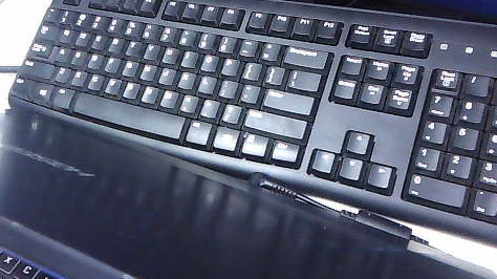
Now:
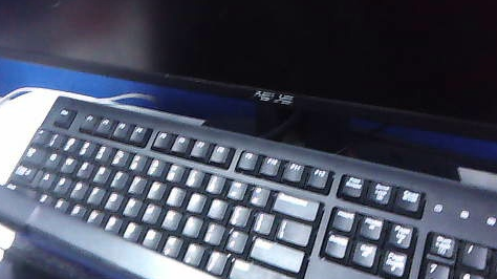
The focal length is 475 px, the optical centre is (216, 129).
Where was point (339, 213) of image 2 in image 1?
[347, 60]
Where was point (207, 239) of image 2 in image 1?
[221, 94]
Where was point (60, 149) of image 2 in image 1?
[72, 25]
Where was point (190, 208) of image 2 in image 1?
[203, 68]
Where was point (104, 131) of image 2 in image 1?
[114, 5]
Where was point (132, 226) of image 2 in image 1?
[149, 89]
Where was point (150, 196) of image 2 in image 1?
[164, 61]
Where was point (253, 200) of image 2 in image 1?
[264, 56]
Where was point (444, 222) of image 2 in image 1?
[448, 59]
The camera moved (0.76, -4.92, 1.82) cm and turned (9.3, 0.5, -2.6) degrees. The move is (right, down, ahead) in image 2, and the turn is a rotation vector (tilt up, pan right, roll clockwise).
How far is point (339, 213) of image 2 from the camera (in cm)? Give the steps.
Same point in image 1: (347, 60)
Lens distortion: small
With the camera's turn undone = (347, 60) rotated by (-9.3, -0.5, 2.6) degrees = (343, 143)
Disparity in y = 143 - 213 = -70 px
Pixels from centre = 143 - 129 = 14 px
Depth = (focal length * move down - pixels from centre * move ahead) / disparity = (475 * (-4.92) - 14 * 1.82) / (-70) = (-2337 - 25.48) / (-70) = -2362.48 / (-70) = 33.7 cm
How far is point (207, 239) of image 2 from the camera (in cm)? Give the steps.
Same point in image 1: (221, 94)
Lens distortion: small
With the camera's turn undone = (221, 94) rotated by (-9.3, -0.5, 2.6) degrees = (217, 171)
Disparity in y = 171 - 239 = -68 px
Pixels from centre = 171 - 129 = 42 px
Depth = (focal length * move down - pixels from centre * move ahead) / disparity = (475 * (-4.92) - 42 * 1.82) / (-68) = (-2337 - 76.44) / (-68) = -2413.44 / (-68) = 35.5 cm
